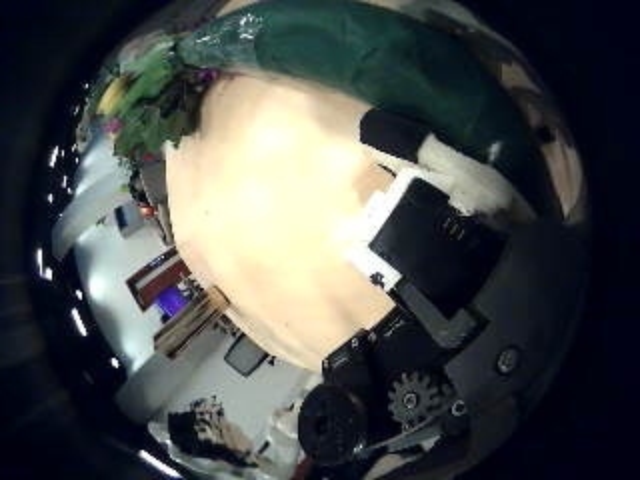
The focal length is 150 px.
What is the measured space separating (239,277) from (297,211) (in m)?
0.23

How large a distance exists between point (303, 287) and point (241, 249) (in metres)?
0.12

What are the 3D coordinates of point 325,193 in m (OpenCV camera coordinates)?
(0.007, -0.034, 0.118)

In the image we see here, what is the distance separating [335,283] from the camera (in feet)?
0.52

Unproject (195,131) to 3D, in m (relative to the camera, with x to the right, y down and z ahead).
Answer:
(-0.192, -0.167, 0.165)

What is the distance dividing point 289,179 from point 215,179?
0.14m

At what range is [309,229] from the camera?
142mm

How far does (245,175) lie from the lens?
0.15 m

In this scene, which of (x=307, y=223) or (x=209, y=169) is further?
(x=209, y=169)

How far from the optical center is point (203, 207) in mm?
240

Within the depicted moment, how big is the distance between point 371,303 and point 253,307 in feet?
1.01

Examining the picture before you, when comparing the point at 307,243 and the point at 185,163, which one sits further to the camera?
the point at 185,163

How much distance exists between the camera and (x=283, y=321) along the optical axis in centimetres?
28.3

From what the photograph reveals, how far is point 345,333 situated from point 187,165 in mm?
404

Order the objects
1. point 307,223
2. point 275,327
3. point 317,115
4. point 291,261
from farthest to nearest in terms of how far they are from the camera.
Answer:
point 275,327, point 291,261, point 307,223, point 317,115

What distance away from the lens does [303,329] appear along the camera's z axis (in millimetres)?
256

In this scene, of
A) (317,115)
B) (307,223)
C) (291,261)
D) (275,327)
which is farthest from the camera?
(275,327)

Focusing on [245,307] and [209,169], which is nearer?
[209,169]

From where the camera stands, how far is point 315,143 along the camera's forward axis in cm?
10.3

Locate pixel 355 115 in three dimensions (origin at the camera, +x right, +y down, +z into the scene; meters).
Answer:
(0.026, -0.080, 0.081)

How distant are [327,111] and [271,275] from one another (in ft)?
0.68

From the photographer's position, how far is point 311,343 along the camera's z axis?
275 mm

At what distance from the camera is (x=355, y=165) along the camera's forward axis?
9.7 centimetres
